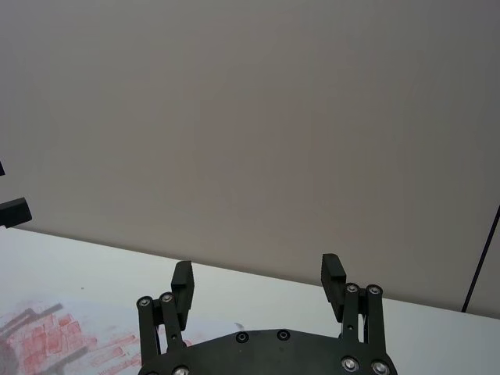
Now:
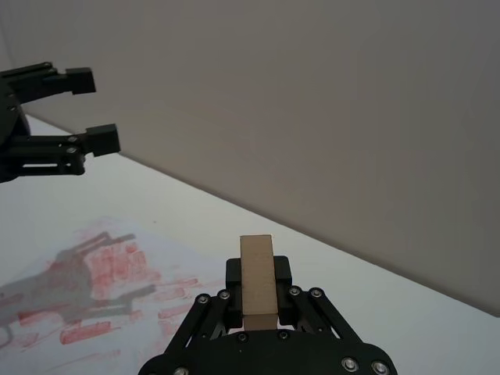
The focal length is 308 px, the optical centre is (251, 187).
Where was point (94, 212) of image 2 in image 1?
[21, 295]
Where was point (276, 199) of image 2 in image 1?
[202, 247]
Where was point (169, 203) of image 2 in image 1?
[101, 271]
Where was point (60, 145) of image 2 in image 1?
out of view
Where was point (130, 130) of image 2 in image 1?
[55, 209]
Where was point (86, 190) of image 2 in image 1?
[10, 275]
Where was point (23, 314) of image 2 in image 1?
out of view
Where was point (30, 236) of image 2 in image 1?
out of view
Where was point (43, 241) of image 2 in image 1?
out of view
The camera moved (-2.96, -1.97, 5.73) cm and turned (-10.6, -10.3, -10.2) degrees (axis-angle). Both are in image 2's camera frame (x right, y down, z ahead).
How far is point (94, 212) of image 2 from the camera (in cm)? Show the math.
Match in image 1: (21, 295)
Lens distortion: small
With the camera's turn undone = (21, 295) rotated by (10.6, 10.3, 10.2) degrees = (95, 195)
Parallax in y = 195 - 212 = -17 px
Pixels from centre = 195 - 187 = 8 px
Depth = (focal length * move down - pixels from centre * move ahead) / parallax = (308 * (-1.97) - 8 * 5.73) / (-17) = (-606.76 - 45.84) / (-17) = -652.6 / (-17) = 38.4 cm
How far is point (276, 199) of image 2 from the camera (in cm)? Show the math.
Match in image 1: (202, 247)
Lens distortion: small
With the camera's turn undone = (202, 247) rotated by (10.6, 10.3, 10.2) degrees = (253, 185)
Parallax in x = 253 - 276 = -23 px
Pixels from centre = 253 - 251 = 2 px
Depth = (focal length * move right - pixels from centre * move ahead) / parallax = (308 * (-2.96) - 2 * 5.73) / (-23) = (-911.68 - 11.46) / (-23) = -923.14 / (-23) = 40.1 cm
